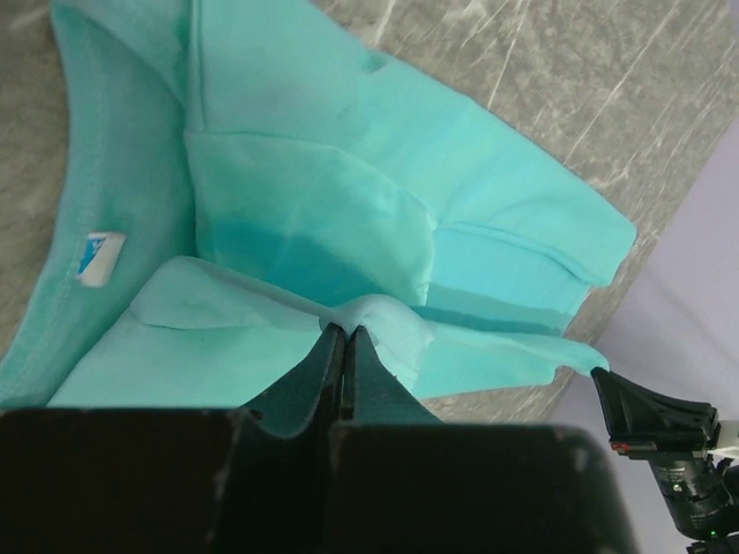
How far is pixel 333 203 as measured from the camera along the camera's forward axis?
25.0 centimetres

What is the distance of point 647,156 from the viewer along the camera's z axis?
51.4cm

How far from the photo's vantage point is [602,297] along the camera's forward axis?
2.109 feet

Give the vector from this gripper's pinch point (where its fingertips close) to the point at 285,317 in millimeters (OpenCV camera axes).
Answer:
(-30, -1, 49)

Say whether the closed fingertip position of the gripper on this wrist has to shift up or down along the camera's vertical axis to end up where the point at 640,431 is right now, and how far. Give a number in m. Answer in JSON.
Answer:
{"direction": "down", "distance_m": 0.154}

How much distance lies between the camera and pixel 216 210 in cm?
20.3

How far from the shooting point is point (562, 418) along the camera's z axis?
762 mm

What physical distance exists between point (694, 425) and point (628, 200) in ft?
0.859

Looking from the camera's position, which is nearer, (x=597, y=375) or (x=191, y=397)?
(x=191, y=397)

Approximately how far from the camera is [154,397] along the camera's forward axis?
221mm

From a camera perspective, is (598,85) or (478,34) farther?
(598,85)

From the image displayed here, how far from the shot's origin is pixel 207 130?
0.178 m

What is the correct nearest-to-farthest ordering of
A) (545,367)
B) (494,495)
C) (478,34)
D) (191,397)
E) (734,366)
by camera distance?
(494,495) → (191,397) → (478,34) → (545,367) → (734,366)

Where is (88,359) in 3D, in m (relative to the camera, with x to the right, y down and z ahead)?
(-0.131, 0.037, 0.211)

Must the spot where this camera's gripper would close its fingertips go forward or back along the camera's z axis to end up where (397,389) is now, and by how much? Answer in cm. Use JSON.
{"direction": "back", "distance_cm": 5.8}

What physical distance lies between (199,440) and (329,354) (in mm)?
80

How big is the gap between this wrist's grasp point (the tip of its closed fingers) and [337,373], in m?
0.048

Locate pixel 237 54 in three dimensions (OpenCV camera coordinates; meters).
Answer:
(-0.051, -0.088, 0.176)

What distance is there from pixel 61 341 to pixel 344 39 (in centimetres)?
18.8

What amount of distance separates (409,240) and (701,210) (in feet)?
2.016

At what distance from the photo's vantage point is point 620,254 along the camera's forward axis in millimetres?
547

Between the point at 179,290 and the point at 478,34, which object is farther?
the point at 478,34

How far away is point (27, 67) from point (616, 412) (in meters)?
0.598

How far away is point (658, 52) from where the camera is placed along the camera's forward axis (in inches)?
16.65

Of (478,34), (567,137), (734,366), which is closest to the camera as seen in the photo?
(478,34)

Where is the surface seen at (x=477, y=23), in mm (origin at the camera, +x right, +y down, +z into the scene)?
(67, -156, 272)

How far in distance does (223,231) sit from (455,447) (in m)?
0.197
